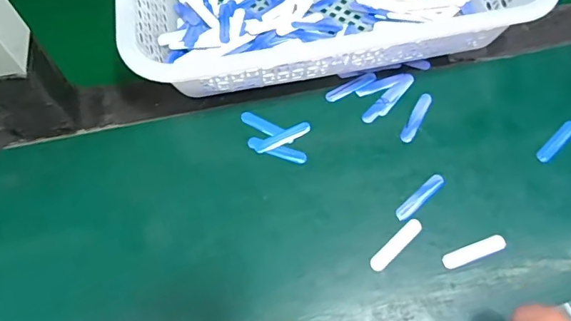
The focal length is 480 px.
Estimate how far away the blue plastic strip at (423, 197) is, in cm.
38.3
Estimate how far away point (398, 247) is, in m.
0.363
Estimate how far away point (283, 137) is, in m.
0.409
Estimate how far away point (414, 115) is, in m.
0.419
